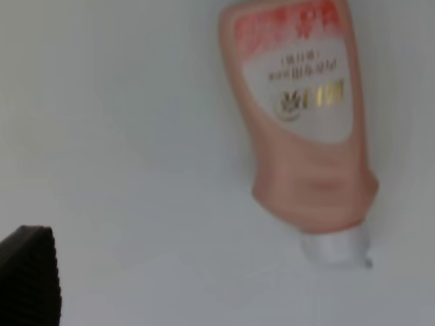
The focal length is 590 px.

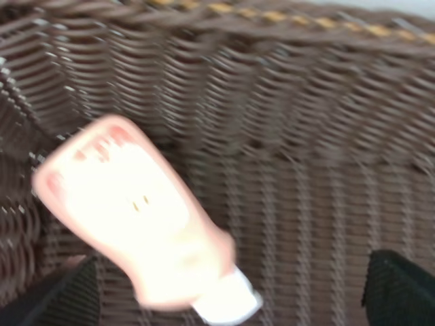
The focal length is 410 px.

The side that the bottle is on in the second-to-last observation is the right.
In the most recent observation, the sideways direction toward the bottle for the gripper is left.
